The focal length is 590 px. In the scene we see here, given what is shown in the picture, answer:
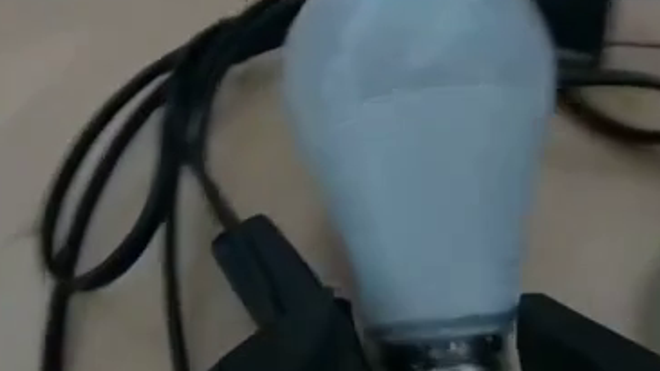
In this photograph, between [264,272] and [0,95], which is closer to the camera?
[264,272]

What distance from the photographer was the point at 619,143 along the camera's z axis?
17.0 centimetres

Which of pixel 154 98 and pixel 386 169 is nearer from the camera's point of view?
pixel 386 169

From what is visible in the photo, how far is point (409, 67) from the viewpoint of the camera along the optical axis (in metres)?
0.116

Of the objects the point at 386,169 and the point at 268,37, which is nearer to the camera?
the point at 386,169

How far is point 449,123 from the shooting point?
11.4 centimetres

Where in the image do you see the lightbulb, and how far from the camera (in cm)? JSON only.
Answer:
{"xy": [416, 158], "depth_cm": 11.4}

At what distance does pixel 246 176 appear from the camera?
6.85 inches

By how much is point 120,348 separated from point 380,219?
0.078 m

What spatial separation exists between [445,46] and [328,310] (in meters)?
0.057

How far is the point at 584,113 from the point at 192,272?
123mm

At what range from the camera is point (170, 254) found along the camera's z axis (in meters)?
0.160

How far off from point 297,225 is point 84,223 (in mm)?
60

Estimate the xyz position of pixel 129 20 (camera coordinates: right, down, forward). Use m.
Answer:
(-0.069, -0.057, 0.210)

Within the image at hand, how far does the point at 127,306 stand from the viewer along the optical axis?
15.4 cm

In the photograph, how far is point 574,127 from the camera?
175mm

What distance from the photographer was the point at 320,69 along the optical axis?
12.2 cm

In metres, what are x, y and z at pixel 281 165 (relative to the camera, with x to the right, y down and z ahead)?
(-0.014, -0.006, 0.175)
